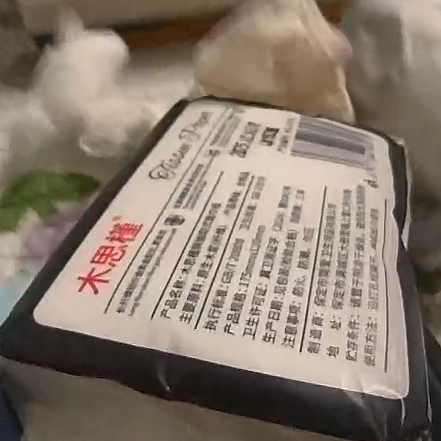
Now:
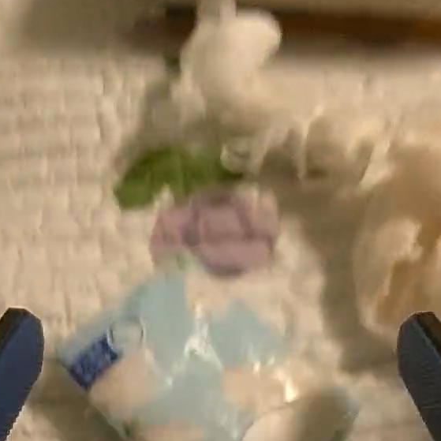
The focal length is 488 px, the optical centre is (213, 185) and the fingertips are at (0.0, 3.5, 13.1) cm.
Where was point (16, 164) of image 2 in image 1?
out of view
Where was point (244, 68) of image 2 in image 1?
[87, 86]
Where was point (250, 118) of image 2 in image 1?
[100, 133]
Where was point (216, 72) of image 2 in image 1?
[59, 94]
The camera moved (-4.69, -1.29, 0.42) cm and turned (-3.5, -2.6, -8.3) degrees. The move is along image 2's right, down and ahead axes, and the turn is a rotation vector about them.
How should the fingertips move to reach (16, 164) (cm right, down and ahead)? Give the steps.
Same point in image 1: out of view, so can't triangulate
Estimated depth ≈ 19.2 cm
Right of the camera ≈ -8.2 cm
Down from the camera ≈ -0.9 cm
Offset = (right, down, depth) − fingertips = (-8.2, -0.9, 19.2) − (0.0, 3.5, 13.1) = (-8.2, -4.4, 6.1) cm
Would closing now pinch that exact spot? no
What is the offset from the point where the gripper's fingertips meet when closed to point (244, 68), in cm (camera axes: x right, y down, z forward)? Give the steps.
Same point in image 1: (87, 86)
Lens distortion: small
Without the rotation = (87, 86) rotated by (3.5, 2.6, 8.3) degrees = (126, 40)
Disparity in x = 126 − 244 = -118 px
Pixels from centre = 126 − 213 = -87 px
Depth = (focal length × move right − pixels from centre × move ahead) / disparity = (488 × (-4.69) − (-87) × 0.42) / (-118) = (-2288.72 − (-36.54)) / (-118) = -2252.18 / (-118) = 19.1 cm
Right of the camera = (x − centre x) × depth / focal length = (244 − 213) × 19.1 / 488 = 1.2 cm
Down from the camera = (y − centre y) × depth / focal length = (68 − 185) × 19.1 / 488 = -4.6 cm
Offset = (right, down, depth) − fingertips = (1.2, -4.6, 19.1) − (0.0, 3.5, 13.1) = (1.2, -8.1, 6.0) cm
Would closing now pinch that exact spot? no
